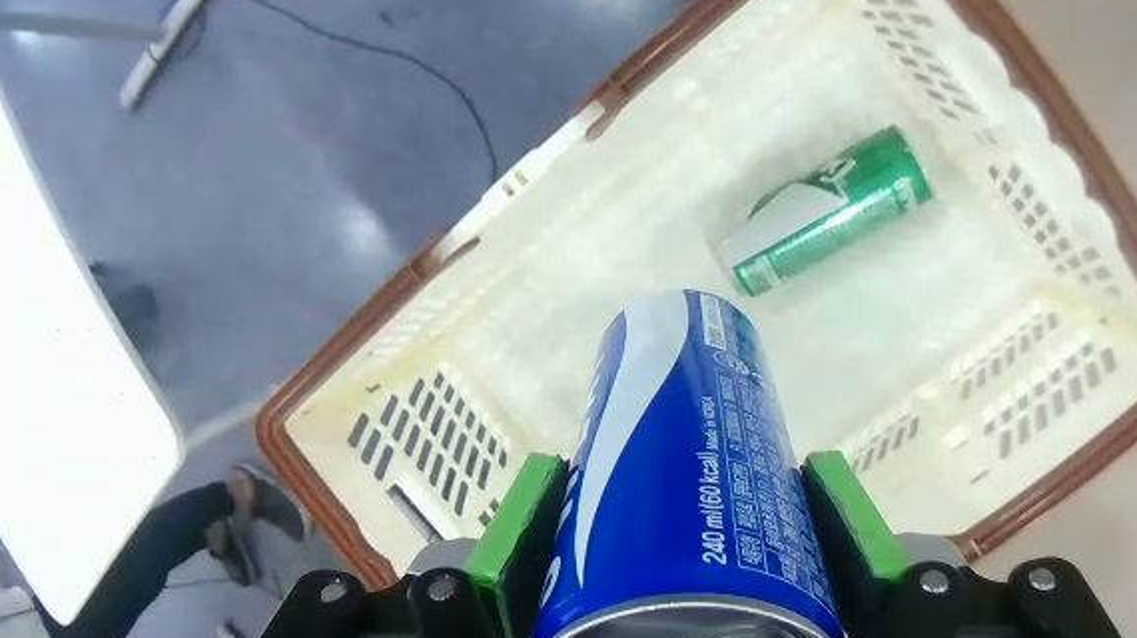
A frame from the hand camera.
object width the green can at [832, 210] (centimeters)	4.6
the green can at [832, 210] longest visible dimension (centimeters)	12.9
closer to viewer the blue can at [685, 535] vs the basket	blue can
